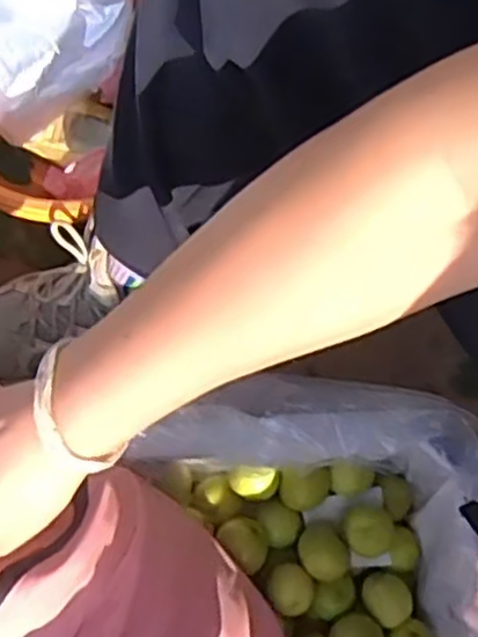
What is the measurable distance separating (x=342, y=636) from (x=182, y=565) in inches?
5.70

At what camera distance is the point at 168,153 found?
43.8 centimetres

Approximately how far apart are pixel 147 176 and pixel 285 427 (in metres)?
0.174

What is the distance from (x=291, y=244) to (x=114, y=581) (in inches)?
8.36

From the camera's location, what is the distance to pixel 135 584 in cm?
38.6

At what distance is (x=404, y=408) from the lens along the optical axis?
48.5cm

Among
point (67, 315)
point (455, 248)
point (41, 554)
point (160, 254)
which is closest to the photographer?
point (455, 248)

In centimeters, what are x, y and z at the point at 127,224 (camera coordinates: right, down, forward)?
(-7.6, -6.4, 51.1)

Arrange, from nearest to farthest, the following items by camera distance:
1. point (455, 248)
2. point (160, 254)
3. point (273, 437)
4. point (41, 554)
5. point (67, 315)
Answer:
point (455, 248) < point (41, 554) < point (273, 437) < point (160, 254) < point (67, 315)

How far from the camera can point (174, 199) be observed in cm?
46.5

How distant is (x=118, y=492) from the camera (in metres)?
0.411

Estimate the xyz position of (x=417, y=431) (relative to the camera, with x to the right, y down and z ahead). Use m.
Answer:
(0.105, 0.065, 0.479)

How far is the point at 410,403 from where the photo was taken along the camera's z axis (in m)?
0.488

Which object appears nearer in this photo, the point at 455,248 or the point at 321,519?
the point at 455,248

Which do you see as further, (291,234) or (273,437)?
(273,437)

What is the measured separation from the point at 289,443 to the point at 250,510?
0.076m

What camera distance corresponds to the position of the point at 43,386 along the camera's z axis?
1.077 ft

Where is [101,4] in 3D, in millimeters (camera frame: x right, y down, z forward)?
(-116, -267, 611)

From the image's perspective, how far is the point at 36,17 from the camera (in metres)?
0.591

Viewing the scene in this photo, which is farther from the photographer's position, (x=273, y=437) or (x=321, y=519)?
(x=321, y=519)

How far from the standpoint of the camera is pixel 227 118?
37.2 cm

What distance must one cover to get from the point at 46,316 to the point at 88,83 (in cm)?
20.1

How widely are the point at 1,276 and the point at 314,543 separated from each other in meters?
0.379
